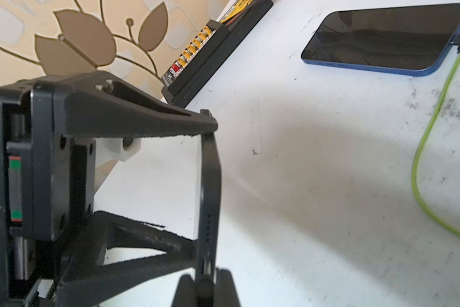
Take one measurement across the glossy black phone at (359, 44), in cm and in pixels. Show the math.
Actual span ≈ 14.8 cm
Edges: (304, 48), (452, 38)
Apparent span = √((452 - 304)² + (48 - 38)²) = 148 px
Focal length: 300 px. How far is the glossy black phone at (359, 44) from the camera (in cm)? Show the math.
Distance = focal length · actual span / apparent span = 300 · 14.8 / 148 = 30.0 cm
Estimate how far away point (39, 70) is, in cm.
59.7
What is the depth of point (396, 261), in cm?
19.2
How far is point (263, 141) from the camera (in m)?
0.344
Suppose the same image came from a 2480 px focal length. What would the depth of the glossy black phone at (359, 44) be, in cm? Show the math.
Distance = focal length · actual span / apparent span = 2480 · 14.8 / 148 = 248.0 cm
